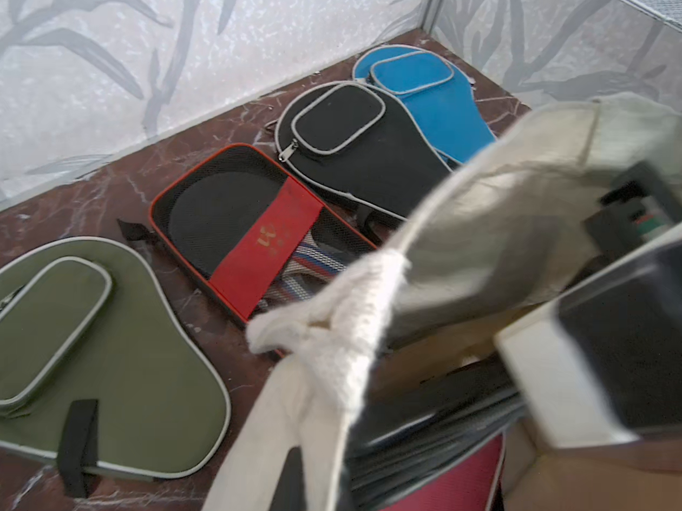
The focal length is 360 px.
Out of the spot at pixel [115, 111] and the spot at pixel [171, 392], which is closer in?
The spot at pixel [171, 392].
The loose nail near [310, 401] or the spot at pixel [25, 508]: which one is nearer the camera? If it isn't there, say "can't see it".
can't see it
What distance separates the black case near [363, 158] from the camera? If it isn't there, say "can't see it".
49.8 centimetres.
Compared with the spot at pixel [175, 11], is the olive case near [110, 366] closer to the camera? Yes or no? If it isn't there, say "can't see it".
Yes.
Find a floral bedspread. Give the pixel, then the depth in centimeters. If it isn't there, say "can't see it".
can't see it
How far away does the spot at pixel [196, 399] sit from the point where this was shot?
32.6 centimetres.
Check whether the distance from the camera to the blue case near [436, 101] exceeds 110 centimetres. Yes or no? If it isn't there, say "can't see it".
No.
